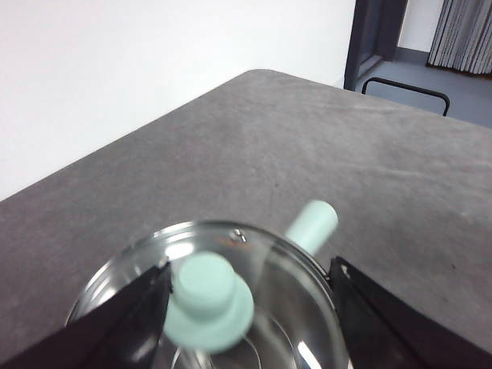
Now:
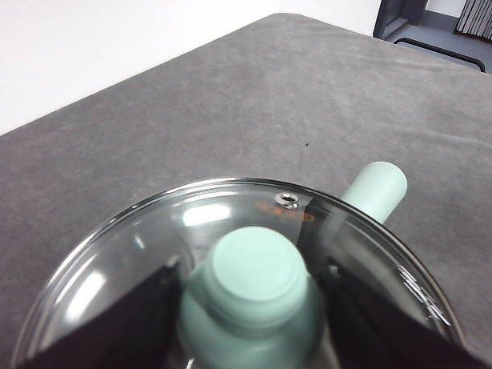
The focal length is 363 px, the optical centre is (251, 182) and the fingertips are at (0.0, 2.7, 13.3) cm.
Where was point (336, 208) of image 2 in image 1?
[273, 239]
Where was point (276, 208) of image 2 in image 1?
[231, 242]
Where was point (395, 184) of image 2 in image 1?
[327, 219]
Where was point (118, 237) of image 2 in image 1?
[123, 267]
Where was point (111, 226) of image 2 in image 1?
[119, 261]
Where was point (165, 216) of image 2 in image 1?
[154, 252]
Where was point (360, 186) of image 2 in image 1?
[299, 220]
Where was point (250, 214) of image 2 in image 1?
[216, 247]
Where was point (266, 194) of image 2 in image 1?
[227, 231]
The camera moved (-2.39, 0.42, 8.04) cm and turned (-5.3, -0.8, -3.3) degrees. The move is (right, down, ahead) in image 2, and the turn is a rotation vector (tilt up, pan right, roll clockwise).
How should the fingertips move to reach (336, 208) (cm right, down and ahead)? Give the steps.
In image 1: (273, 239)
Lens distortion: small
With the camera's turn undone = (273, 239) rotated by (5.3, 0.8, 3.3) degrees = (276, 206)
Parallax in x = 276 - 336 = -60 px
Pixels from centre = 276 - 251 = 25 px
Depth = (focal length * move right - pixels from centre * move ahead) / parallax = (363 * (-2.39) - 25 * 8.04) / (-60) = (-867.57 - 201) / (-60) = -1068.57 / (-60) = 17.8 cm
Right of the camera = (x - centre x) * depth / focal length = (336 - 251) * 17.8 / 363 = 4.2 cm
Down from the camera = (y - centre y) * depth / focal length = (208 - 182) * 17.8 / 363 = 1.3 cm
Offset = (right, down, depth) - fingertips = (4.2, 1.3, 17.8) - (0.0, 2.7, 13.3) = (4.2, -1.4, 4.5) cm
Between the fingers? no
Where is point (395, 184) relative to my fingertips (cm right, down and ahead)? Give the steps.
In image 1: (327, 219)
Lens distortion: small
With the camera's turn undone = (327, 219) rotated by (5.3, 0.8, 3.3) degrees = (331, 190)
Parallax in x = 331 - 395 = -64 px
Pixels from centre = 331 - 251 = 80 px
Depth = (focal length * move right - pixels from centre * move ahead) / parallax = (363 * (-2.39) - 80 * 8.04) / (-64) = (-867.57 - 643.2) / (-64) = -1510.77 / (-64) = 23.6 cm
Right of the camera = (x - centre x) * depth / focal length = (395 - 251) * 23.6 / 363 = 9.4 cm
Down from the camera = (y - centre y) * depth / focal length = (184 - 182) * 23.6 / 363 = 0.1 cm
Offset = (right, down, depth) - fingertips = (9.4, 0.1, 23.6) - (0.0, 2.7, 13.3) = (9.4, -2.6, 10.3) cm
Between the fingers? no
